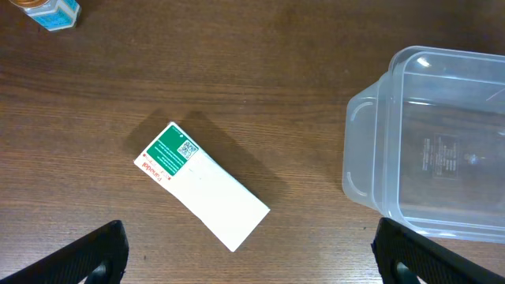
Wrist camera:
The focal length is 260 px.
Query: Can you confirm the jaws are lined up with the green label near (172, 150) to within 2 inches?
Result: No.
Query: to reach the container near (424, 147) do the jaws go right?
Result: Yes.
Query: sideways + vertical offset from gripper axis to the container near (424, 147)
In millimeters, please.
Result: 188 millimeters to the right, 55 millimeters down.
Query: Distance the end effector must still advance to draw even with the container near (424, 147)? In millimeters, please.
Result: 178 millimeters.
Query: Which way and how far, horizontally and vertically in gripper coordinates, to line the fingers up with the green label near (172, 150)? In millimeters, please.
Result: 72 millimeters to the left, 35 millimeters down.
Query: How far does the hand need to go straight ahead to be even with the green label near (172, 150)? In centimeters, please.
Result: 13.2 centimeters.
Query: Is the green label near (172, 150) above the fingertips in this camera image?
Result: Yes.
